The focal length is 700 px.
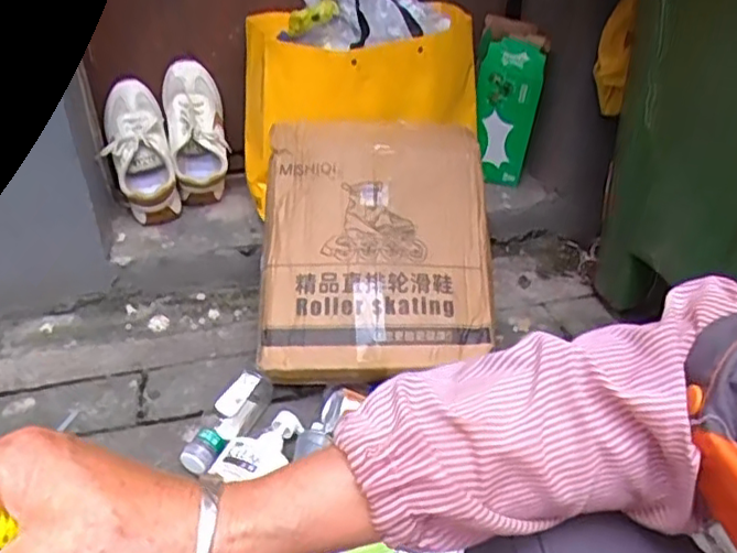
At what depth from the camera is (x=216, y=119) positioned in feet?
4.07

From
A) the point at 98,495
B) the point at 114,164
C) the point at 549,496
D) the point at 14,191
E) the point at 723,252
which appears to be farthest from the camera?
the point at 114,164

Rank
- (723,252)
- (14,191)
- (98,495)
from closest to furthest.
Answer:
(98,495), (723,252), (14,191)

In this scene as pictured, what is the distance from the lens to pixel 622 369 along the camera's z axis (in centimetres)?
31.9

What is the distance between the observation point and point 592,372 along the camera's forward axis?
0.32 meters

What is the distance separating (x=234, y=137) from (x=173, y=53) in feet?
0.60

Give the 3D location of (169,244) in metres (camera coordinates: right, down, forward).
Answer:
(-0.341, -0.056, 1.197)

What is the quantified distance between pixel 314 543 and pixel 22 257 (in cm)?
101.0

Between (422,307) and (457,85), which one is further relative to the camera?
(457,85)

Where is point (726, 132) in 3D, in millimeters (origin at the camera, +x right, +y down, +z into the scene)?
(342, -137, 667)

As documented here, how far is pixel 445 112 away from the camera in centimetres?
122.5

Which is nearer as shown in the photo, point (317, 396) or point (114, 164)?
point (317, 396)

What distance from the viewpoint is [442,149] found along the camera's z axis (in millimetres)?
1053

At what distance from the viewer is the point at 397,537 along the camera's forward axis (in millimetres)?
299

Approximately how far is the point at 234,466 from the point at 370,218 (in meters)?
0.40

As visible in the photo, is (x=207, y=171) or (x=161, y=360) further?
(x=207, y=171)

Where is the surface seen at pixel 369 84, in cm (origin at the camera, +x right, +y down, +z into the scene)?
(0.2, -29.5, 107.5)

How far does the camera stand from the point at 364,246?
1.02 m

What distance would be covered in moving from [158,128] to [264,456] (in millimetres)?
621

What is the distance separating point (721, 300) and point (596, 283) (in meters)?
0.93

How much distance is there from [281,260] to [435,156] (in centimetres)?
27.7

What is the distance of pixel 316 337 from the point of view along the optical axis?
99.2 cm

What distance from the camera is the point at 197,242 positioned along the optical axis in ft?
4.01
